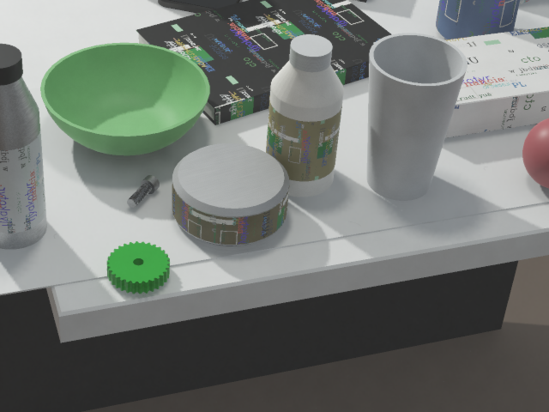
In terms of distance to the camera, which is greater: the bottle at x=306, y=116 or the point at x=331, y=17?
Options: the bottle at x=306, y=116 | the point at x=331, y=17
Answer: the point at x=331, y=17
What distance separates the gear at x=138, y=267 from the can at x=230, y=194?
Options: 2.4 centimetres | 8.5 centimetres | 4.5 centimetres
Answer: 8.5 centimetres
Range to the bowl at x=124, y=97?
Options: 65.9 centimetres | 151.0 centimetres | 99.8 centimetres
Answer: 99.8 centimetres
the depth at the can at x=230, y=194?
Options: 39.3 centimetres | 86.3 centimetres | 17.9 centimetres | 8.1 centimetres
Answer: 86.3 centimetres
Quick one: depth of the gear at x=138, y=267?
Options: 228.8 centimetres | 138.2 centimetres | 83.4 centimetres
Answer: 83.4 centimetres
